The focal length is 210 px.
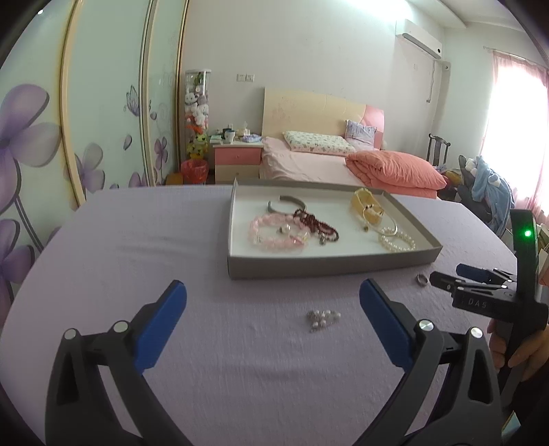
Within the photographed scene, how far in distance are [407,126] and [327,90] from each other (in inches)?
52.61

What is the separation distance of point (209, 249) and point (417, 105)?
10.810 feet

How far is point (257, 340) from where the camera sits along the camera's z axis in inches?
6.66

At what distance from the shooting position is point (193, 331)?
16.7cm

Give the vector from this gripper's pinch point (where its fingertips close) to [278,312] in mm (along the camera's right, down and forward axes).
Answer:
(5, 53, 68)

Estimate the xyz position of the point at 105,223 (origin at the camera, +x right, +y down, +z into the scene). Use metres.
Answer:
(-0.288, 0.000, 0.277)

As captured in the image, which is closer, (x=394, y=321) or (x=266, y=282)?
(x=394, y=321)

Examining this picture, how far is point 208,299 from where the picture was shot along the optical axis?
20.0 centimetres

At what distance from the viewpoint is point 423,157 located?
8.495 ft

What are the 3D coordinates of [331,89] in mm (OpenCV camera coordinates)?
(645, -1501, 1933)

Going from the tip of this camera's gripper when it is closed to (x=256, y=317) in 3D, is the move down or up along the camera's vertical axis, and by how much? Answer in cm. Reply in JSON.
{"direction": "down", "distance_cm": 5.6}

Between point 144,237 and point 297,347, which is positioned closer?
point 297,347

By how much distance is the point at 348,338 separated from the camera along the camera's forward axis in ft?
0.57

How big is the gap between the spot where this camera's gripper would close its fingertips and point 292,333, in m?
0.09

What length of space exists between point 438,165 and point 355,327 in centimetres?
303.1

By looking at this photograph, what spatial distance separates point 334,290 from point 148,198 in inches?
14.14

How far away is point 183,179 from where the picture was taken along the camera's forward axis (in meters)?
1.75

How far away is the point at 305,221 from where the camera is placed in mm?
316

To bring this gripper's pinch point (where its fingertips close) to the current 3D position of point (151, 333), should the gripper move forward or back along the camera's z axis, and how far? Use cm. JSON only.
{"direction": "back", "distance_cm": 6.5}

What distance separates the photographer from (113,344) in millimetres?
50

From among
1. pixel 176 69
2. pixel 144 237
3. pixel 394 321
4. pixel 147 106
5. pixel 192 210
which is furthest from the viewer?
pixel 176 69

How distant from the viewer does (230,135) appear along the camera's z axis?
182.8 cm

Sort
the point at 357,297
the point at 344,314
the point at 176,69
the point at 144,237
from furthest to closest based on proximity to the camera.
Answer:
the point at 176,69
the point at 144,237
the point at 357,297
the point at 344,314

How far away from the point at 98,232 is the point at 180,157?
2059mm

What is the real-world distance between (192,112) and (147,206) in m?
1.75

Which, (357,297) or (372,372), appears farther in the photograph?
(357,297)

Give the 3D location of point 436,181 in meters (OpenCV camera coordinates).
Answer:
(1.233, -0.322, 1.215)
